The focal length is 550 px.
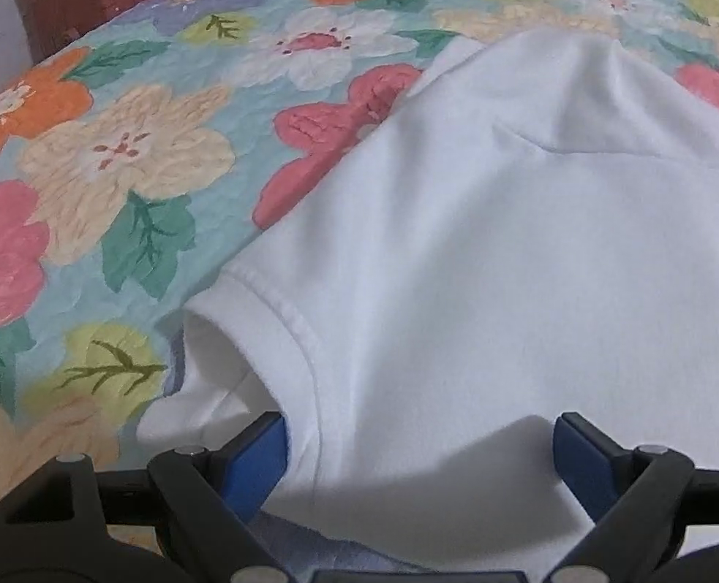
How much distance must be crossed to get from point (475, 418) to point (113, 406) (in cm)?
15.1

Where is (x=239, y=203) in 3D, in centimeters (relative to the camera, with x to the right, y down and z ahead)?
(-6.4, -4.7, 28.3)

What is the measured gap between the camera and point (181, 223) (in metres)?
0.28

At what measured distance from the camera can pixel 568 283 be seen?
0.18m

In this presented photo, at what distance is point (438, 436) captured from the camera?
15.8cm

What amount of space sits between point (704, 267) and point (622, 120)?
80 millimetres

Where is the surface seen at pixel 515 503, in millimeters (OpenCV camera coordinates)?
(44, 62, 145)

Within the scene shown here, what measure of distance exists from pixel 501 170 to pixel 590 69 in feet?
0.25

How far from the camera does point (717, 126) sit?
0.703ft

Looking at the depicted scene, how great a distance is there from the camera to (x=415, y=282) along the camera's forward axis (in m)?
0.20

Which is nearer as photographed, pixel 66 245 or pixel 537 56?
pixel 537 56

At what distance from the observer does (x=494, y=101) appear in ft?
0.77

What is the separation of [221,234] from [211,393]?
0.334ft

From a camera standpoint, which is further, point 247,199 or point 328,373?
point 247,199

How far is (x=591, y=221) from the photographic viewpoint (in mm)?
196

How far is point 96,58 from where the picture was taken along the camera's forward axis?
0.41 meters

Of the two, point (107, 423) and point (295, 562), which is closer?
point (295, 562)

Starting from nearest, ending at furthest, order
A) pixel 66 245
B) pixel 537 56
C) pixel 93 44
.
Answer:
pixel 537 56, pixel 66 245, pixel 93 44

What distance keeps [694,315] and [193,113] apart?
1.037 ft

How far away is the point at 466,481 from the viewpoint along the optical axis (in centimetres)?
15.0

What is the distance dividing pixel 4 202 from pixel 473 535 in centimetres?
34.3

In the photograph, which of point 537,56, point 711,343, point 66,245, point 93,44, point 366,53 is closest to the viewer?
point 711,343

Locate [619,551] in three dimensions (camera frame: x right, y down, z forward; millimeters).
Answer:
(35, 36, 62)
